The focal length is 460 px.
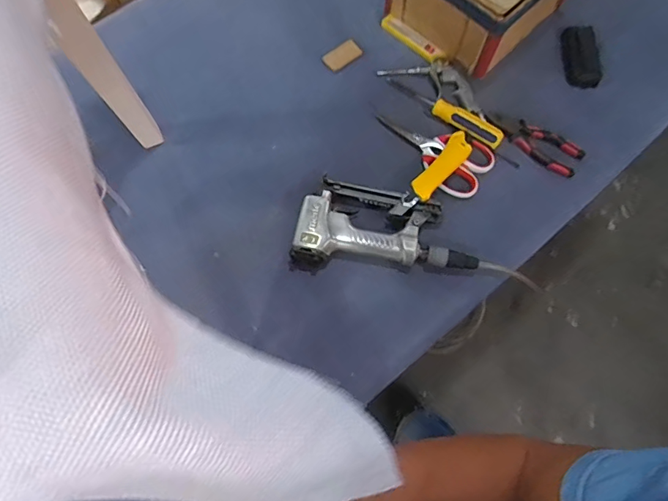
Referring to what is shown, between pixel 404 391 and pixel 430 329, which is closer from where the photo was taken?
pixel 430 329

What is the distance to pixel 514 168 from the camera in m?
0.705

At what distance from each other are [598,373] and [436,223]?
104.5 centimetres

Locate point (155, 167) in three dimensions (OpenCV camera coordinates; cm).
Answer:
(-27.4, -12.7, 70.4)

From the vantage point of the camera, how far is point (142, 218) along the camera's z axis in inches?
26.84

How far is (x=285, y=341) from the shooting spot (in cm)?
62.0

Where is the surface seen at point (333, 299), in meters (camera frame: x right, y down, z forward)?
(0.000, 0.069, 0.646)

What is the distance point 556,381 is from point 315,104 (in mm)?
1137

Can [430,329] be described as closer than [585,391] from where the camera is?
Yes

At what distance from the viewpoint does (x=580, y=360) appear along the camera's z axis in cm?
138.0

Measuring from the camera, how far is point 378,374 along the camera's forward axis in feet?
2.031

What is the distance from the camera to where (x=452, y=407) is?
1.296 m

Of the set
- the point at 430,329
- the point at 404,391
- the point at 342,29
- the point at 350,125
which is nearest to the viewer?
the point at 430,329

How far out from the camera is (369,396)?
0.604 metres

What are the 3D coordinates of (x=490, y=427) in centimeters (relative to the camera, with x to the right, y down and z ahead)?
(44.3, 50.3, 130.0)

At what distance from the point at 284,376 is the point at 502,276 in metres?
0.506

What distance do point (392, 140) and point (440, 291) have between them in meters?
0.241

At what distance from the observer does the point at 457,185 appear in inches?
26.80

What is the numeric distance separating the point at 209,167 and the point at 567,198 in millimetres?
558

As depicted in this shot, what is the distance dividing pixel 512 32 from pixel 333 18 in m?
0.303

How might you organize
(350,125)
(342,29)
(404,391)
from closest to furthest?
(350,125)
(342,29)
(404,391)

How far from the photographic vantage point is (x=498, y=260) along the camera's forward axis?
2.289 feet

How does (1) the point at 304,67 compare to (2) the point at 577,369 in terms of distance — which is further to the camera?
(2) the point at 577,369
